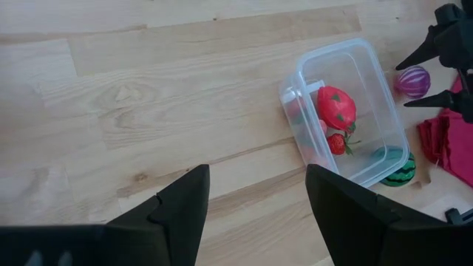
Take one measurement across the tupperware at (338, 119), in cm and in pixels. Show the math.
Actual size ≈ 13.3 cm
Edge pixels: (294, 135), (392, 100)
Size in pixels = √((392 - 294)² + (135 - 100)²) = 104 px
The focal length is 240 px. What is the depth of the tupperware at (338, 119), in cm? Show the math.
Depth = focal length · actual size / size in pixels = 240 · 13.3 / 104 = 30.7 cm
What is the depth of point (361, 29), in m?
0.411
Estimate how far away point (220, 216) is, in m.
0.313
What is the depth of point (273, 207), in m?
0.336
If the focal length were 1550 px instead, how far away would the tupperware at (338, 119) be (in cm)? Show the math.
Depth = focal length · actual size / size in pixels = 1550 · 13.3 / 104 = 198.2 cm
